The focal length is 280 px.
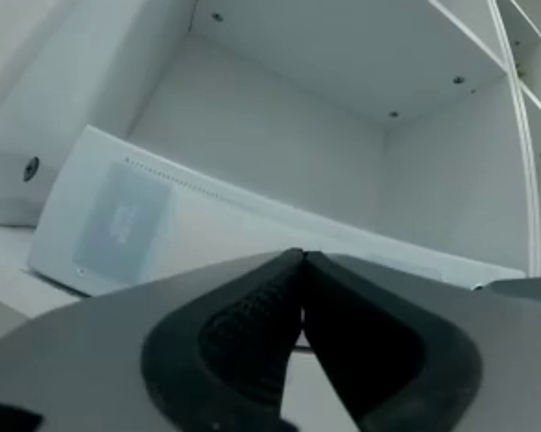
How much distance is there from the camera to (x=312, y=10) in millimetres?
247

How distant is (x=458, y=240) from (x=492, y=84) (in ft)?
0.68

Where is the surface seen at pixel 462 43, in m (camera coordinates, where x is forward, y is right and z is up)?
(0.228, 0.220, 0.180)

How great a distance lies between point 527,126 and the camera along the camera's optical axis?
0.25m

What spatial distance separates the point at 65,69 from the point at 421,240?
0.40m

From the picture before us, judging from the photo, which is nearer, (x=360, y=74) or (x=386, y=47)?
(x=386, y=47)

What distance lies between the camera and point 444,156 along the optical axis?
0.34 metres

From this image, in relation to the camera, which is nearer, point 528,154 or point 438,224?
point 528,154

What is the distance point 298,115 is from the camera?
1.297 ft

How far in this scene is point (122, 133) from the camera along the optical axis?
28.5 centimetres

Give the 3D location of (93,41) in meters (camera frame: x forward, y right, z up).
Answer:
(0.124, -0.105, 0.090)

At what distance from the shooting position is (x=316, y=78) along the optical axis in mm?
366

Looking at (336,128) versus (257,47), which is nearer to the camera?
(257,47)

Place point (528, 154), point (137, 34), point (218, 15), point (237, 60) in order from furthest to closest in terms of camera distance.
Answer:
point (237, 60) > point (218, 15) > point (528, 154) > point (137, 34)

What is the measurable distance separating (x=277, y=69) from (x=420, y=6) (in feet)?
0.72

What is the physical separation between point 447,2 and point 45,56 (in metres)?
0.59

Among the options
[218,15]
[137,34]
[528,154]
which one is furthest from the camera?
[218,15]

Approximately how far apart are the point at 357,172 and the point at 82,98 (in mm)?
382

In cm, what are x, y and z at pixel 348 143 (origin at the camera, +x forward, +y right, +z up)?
(42.7, 12.5, 11.3)

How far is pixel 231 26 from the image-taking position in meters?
0.30

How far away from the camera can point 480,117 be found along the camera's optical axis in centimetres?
28.5

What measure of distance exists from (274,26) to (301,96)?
130mm

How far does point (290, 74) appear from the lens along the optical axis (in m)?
0.37
